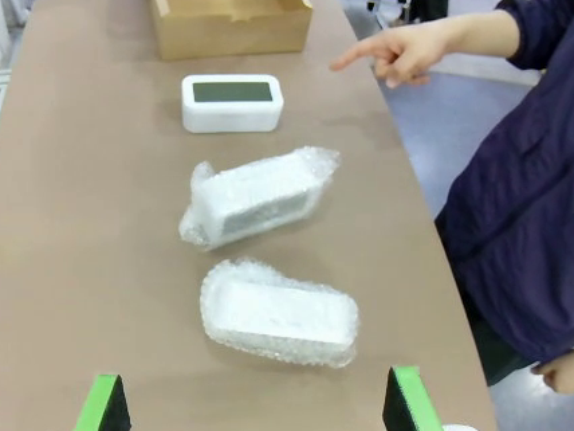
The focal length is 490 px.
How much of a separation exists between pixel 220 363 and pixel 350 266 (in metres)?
0.198

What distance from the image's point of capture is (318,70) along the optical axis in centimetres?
78.6

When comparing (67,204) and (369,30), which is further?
(369,30)

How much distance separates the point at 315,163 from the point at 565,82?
33.7cm

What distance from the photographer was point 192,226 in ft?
1.827

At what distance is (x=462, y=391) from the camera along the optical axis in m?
0.520

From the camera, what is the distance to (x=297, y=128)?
0.700 m

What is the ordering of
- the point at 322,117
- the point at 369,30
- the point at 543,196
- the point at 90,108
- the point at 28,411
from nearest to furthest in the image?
the point at 28,411 < the point at 543,196 < the point at 90,108 < the point at 322,117 < the point at 369,30

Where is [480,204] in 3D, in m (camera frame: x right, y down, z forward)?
(0.286, -0.018, 0.684)

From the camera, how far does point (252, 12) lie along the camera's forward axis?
0.847 meters

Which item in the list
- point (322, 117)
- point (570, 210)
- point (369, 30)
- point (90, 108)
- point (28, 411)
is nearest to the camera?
point (28, 411)

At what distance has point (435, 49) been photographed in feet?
1.904

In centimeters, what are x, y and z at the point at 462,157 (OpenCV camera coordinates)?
(78.6, -26.3, 209.3)

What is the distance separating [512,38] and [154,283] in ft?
1.898

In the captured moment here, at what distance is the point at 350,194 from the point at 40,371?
1.443 feet

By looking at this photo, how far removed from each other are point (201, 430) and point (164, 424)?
0.038m

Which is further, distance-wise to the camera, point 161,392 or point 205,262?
point 205,262

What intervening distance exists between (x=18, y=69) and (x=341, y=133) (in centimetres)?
52.0

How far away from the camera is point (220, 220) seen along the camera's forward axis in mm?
512

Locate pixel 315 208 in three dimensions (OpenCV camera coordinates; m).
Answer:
(0.037, -0.009, 0.626)

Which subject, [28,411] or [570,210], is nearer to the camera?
[28,411]

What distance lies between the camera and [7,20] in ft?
6.503

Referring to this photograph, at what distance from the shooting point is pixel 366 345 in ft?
1.747
